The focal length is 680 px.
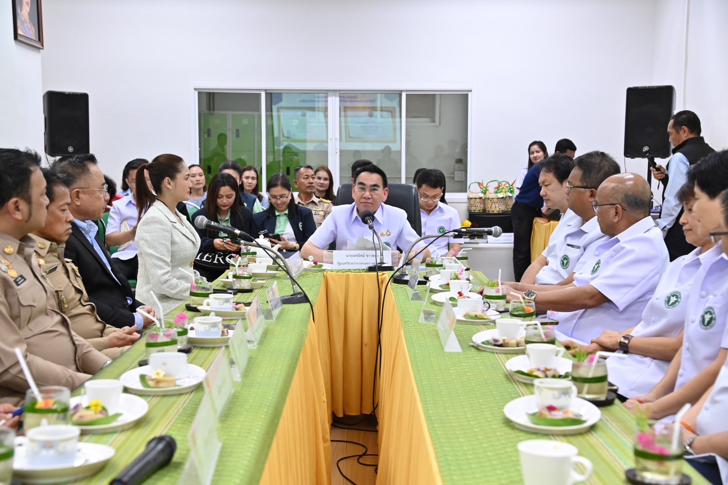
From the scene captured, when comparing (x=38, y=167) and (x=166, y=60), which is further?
(x=166, y=60)

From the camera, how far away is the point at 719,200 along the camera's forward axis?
1790 millimetres

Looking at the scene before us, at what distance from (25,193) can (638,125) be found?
21.0ft

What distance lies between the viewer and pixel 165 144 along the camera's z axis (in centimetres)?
778

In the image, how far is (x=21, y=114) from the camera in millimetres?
4668

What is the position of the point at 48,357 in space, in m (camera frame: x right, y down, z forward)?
(-0.91, 0.33, 1.95)

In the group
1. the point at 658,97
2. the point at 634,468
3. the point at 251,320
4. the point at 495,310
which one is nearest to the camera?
the point at 634,468

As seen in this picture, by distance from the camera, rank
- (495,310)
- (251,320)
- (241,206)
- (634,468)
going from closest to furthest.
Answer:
(634,468), (251,320), (495,310), (241,206)

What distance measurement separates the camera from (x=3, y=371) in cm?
170

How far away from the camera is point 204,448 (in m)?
1.05

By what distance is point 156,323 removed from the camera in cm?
185

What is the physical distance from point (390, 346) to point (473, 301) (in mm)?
430

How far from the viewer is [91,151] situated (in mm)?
7742

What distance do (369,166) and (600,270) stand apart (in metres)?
1.63

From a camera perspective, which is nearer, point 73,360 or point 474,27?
point 73,360

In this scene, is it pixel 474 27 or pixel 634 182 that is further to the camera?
pixel 474 27

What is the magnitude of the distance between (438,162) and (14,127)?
4699 mm

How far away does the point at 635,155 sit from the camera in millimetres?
6965

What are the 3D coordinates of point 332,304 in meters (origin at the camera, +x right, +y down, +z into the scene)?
(-0.15, 0.30, 3.25)

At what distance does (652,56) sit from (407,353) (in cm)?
702

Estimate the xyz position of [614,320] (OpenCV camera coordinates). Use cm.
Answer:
(95, 30, 258)

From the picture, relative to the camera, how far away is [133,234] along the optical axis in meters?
4.39

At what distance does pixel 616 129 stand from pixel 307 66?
362 cm
